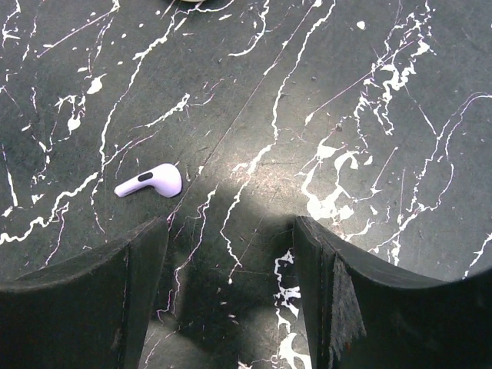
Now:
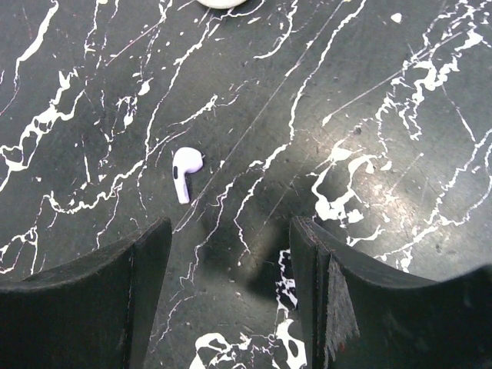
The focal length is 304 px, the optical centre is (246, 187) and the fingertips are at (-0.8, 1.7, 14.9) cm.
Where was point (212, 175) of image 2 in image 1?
[190, 184]
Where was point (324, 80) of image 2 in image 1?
[302, 79]
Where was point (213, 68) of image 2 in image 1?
[182, 65]
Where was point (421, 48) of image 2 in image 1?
[384, 53]
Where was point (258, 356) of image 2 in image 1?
out of view
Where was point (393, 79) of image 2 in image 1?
[365, 80]
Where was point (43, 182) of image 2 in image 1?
out of view
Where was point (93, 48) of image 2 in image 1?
[16, 35]
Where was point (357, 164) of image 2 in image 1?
[342, 160]
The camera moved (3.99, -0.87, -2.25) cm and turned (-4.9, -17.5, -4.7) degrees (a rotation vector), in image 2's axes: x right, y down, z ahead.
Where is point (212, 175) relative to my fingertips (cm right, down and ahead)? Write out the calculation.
Match in image 1: (190, 184)
Lens distortion: small
Corrected for the turn = (190, 184) rotated by (4.9, 17.5, 4.7) degrees = (285, 157)
Parallax in x = 285 − 212 = 73 px
Pixels from centre = 285 − 246 = 39 px
Depth = (focal length × move right − pixels from centre × move ahead) / parallax = (304 × 3.99 − 39 × (-2.25)) / 73 = (1212.96 − (-87.75)) / 73 = 1300.71 / 73 = 17.8 cm
Right of the camera = (x − centre x) × depth / focal length = (212 − 246) × 17.8 / 304 = -2.0 cm
Down from the camera = (y − centre y) × depth / focal length = (175 − 187) × 17.8 / 304 = -0.7 cm
Offset = (right, down, depth) − fingertips = (-2.0, -0.7, 17.8) − (-0.8, 1.7, 14.9) = (-1.2, -2.4, 2.9) cm
If I closed now, would that point be between the fingertips? no
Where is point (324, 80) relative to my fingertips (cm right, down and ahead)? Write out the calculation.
Match in image 1: (302, 79)
Lens distortion: small
Corrected for the turn = (302, 79) rotated by (4.9, 17.5, 4.7) degrees = (423, 43)
Parallax in x = 423 − 324 = 99 px
Pixels from centre = 423 − 246 = 177 px
Depth = (focal length × move right − pixels from centre × move ahead) / parallax = (304 × 3.99 − 177 × (-2.25)) / 99 = (1212.96 − (-398.25)) / 99 = 1611.21 / 99 = 16.3 cm
Right of the camera = (x − centre x) × depth / focal length = (324 − 246) × 16.3 / 304 = 4.2 cm
Down from the camera = (y − centre y) × depth / focal length = (80 − 187) × 16.3 / 304 = -5.7 cm
Offset = (right, down, depth) − fingertips = (4.2, -5.7, 16.3) − (-0.8, 1.7, 14.9) = (5.0, -7.4, 1.4) cm
If I closed now, would that point be between the fingertips? no
